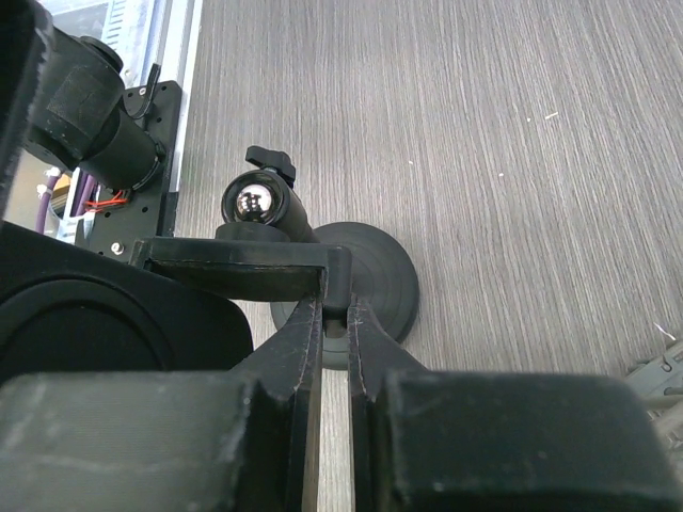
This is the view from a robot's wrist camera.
The phone stand at column 386, row 280 appears at a camera distance of 29.7 cm.
The depth at point column 385, row 46 is 39.9 cm.
The estimated depth of point column 304, row 139 from the camera is 38.3 cm.
In this photo, of point column 49, row 366 and point column 490, row 111, the more distant one is point column 490, row 111.
The estimated distance from point column 322, row 195 to the phone stand at column 386, row 280 is 10.4 cm.
The z-distance from the camera to point column 118, row 235 is 38.0 cm.
Point column 385, row 46 and point column 304, row 139 sit about 12.2 cm from each other.
